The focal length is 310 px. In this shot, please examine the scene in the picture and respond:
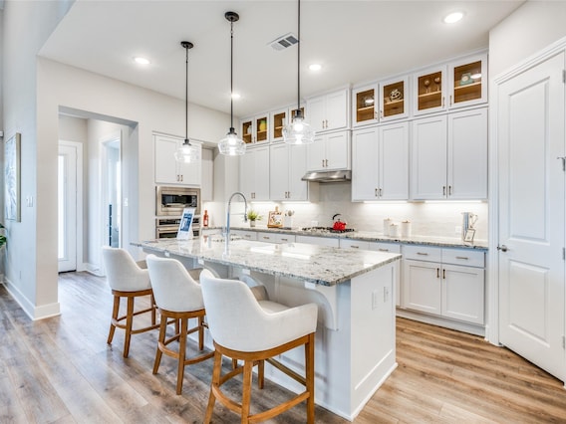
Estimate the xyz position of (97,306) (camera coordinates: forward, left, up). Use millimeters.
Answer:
(4048, 2359, -1198)

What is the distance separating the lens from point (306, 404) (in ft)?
6.44

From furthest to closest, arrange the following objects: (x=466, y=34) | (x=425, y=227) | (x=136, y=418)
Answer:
(x=425, y=227)
(x=466, y=34)
(x=136, y=418)

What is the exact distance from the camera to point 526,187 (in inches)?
96.5

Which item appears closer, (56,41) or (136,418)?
(136,418)

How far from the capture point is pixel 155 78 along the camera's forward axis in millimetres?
4111

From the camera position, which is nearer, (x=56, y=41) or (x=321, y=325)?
(x=321, y=325)

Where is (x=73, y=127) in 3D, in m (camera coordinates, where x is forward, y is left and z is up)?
(6.09, 4.00, 1.61)

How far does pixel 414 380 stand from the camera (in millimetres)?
2226

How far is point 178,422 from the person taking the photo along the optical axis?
1843 mm

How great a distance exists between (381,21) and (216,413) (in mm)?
3315

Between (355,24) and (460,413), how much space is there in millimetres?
3129

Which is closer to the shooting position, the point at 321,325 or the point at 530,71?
the point at 321,325

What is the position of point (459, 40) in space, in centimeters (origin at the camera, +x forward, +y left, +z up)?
(301, -176, 171)

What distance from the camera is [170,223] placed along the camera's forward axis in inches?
188

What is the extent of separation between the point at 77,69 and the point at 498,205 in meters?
4.87

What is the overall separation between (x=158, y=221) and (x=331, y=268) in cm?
348

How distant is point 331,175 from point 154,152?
101 inches

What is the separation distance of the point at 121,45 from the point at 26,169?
6.69 ft

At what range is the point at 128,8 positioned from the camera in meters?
2.70

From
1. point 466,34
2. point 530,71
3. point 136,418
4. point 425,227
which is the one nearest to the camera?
point 136,418

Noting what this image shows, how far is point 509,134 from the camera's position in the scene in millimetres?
2613

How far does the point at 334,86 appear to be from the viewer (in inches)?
167
